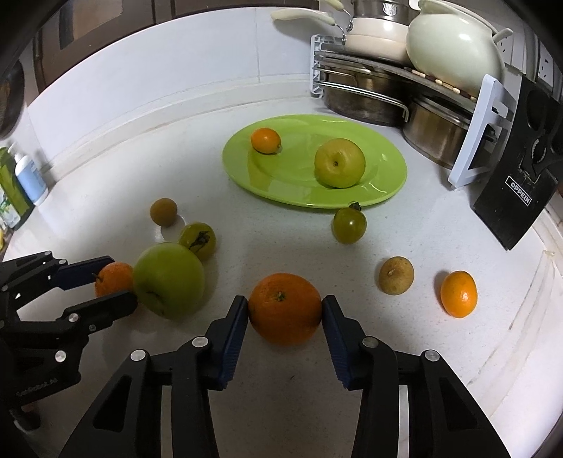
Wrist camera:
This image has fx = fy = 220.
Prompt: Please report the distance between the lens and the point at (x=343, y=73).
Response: 28.7 cm.

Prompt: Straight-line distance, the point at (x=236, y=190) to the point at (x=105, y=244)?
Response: 16.1 cm.

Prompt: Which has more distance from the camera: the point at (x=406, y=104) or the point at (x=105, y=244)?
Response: The point at (x=406, y=104).

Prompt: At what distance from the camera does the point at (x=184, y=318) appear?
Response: 13.6 cm.

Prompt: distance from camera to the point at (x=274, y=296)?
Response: 10.7 cm.

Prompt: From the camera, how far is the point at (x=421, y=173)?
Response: 24.5 cm.

